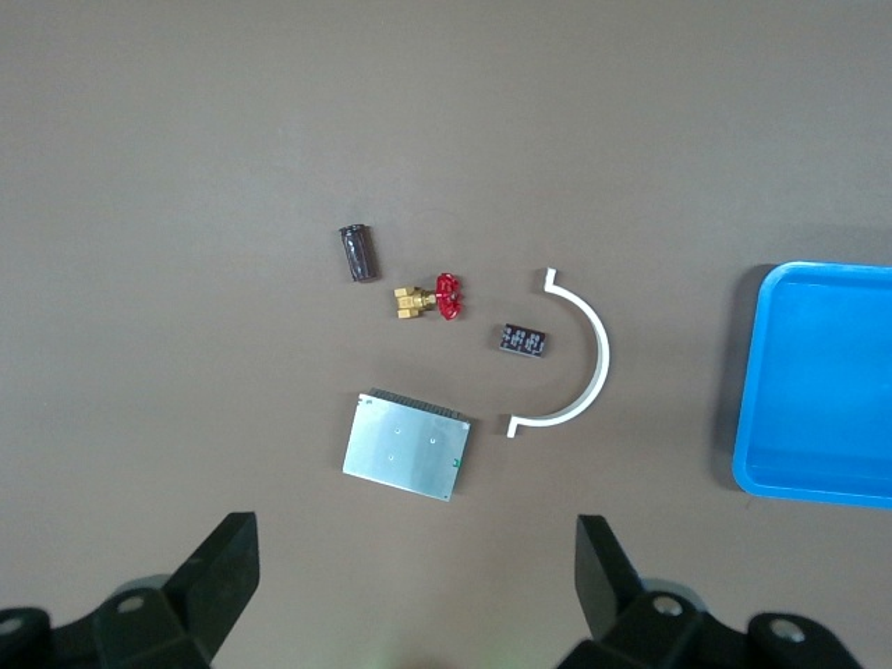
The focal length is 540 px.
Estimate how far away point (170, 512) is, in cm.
69.2
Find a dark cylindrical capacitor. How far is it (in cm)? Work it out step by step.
Location: (358, 252)
Edge pixels: (353, 225), (367, 281)
Size in the image = sqrt((367 - 353)^2 + (281 - 225)^2) = 58 px
Physical size: about 6.3 cm
Distance from the camera = focal length * physical size / size in the image = 540 * 6.3 / 58 = 58.7 cm
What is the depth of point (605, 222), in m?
0.602
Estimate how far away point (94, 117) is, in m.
0.628
